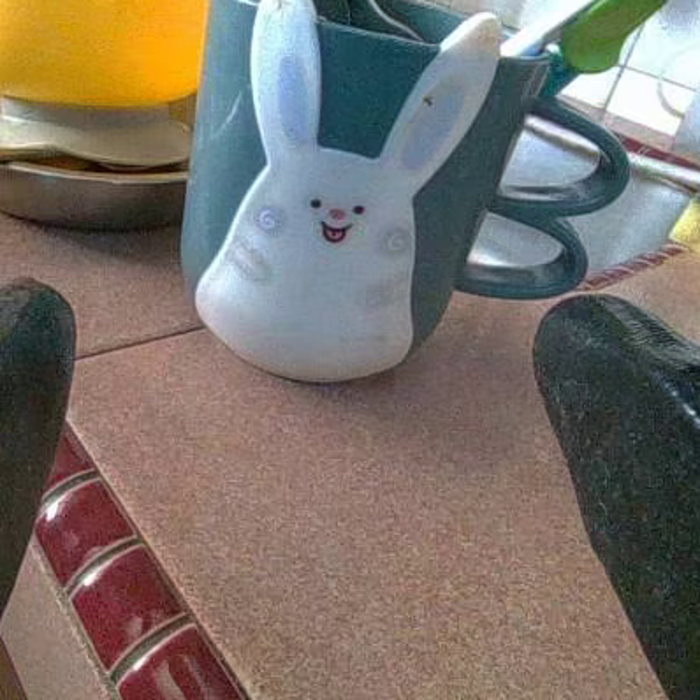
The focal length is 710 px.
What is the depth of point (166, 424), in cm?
17.2
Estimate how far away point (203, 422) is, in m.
0.175
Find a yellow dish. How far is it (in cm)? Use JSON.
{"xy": [55, 29], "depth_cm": 23.3}
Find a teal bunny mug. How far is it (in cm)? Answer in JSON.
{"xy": [352, 146], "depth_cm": 14.8}
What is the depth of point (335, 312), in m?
0.171
